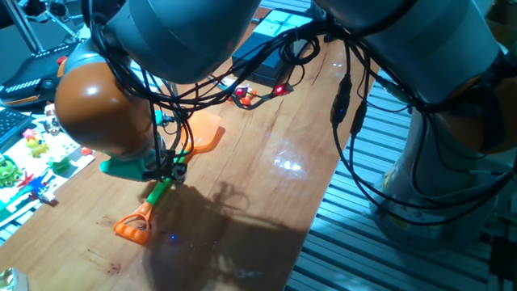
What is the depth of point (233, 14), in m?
0.43
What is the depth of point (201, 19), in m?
0.41
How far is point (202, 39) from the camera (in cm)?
42.1
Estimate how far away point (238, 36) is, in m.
0.46
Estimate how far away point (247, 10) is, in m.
0.44
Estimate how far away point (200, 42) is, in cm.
42.3
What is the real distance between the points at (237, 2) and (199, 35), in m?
0.06
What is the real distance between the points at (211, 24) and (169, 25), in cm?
4.6
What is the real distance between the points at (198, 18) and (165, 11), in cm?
3.7
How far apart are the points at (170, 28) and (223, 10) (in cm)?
6.2
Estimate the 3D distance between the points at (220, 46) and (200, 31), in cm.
3.5
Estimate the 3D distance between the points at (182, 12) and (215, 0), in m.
0.04
